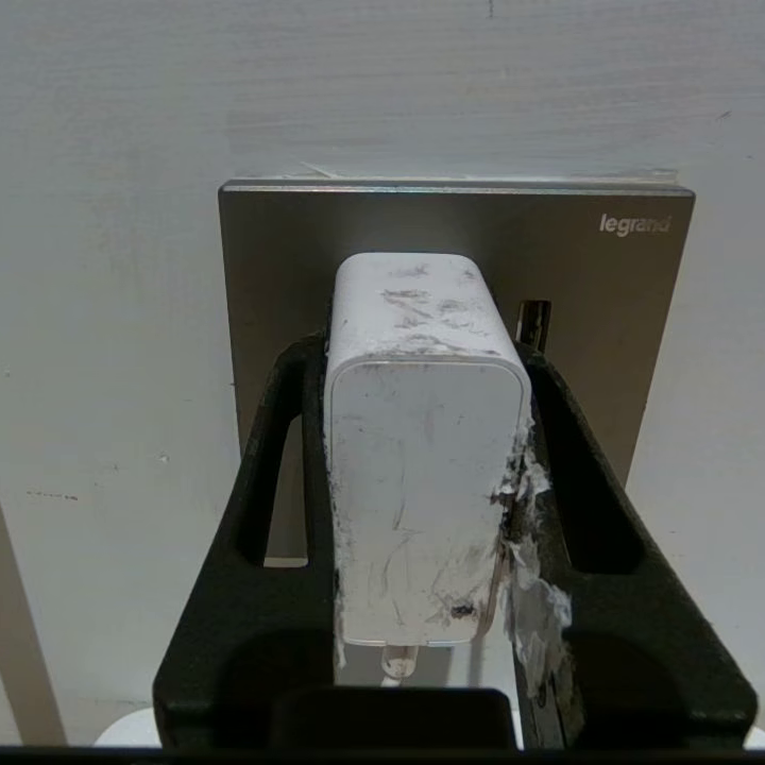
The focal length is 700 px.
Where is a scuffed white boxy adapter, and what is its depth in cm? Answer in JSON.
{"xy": [427, 380], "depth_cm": 9.8}
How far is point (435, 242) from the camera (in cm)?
13.6
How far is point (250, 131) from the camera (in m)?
0.135
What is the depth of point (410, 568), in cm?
11.3
